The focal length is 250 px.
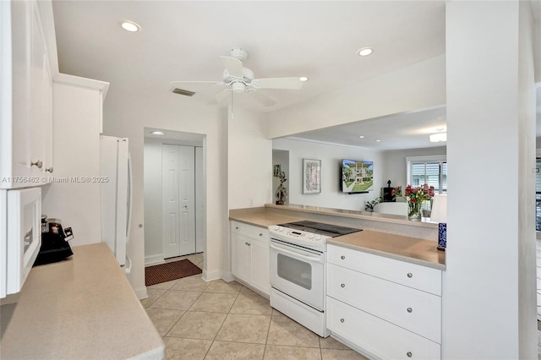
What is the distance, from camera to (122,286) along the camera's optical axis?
1255 mm

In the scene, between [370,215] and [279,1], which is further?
[370,215]

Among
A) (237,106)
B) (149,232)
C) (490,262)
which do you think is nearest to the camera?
(490,262)

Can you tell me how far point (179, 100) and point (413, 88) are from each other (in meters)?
2.69

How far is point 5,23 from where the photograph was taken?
1.94 ft

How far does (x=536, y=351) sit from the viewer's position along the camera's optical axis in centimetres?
172

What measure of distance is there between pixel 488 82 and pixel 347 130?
142 inches

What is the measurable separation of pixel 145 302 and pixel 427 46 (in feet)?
12.4

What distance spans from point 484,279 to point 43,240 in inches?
102

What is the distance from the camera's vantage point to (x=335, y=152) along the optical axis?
669cm

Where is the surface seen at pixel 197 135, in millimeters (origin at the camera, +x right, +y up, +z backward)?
(-1079, 655, -3740)

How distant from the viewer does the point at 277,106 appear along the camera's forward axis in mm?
3602

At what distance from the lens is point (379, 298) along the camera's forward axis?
1.92 metres

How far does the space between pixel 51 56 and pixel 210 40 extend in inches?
38.9

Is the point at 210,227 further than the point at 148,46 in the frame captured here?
Yes

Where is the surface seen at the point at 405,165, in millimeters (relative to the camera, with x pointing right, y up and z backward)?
(4303, 472, -8086)

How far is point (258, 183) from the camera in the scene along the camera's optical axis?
12.7 ft

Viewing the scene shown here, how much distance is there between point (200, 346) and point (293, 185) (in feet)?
12.4

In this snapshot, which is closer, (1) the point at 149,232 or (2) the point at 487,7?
(2) the point at 487,7

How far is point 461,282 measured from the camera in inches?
58.0

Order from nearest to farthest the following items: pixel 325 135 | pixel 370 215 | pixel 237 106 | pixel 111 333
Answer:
pixel 111 333, pixel 370 215, pixel 237 106, pixel 325 135

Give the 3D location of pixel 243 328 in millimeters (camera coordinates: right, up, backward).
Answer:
(-267, -1444, -2467)

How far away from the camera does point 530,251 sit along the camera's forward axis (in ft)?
5.23
